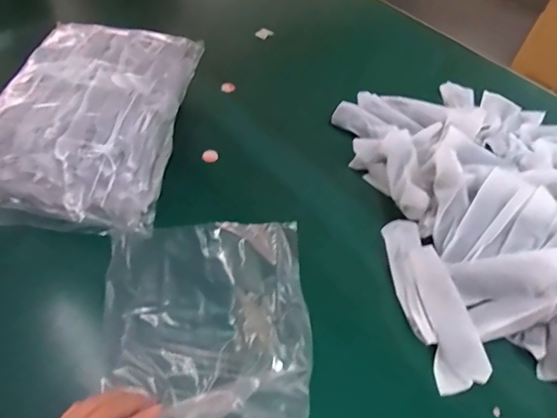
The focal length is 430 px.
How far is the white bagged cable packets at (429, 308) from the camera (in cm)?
49.7
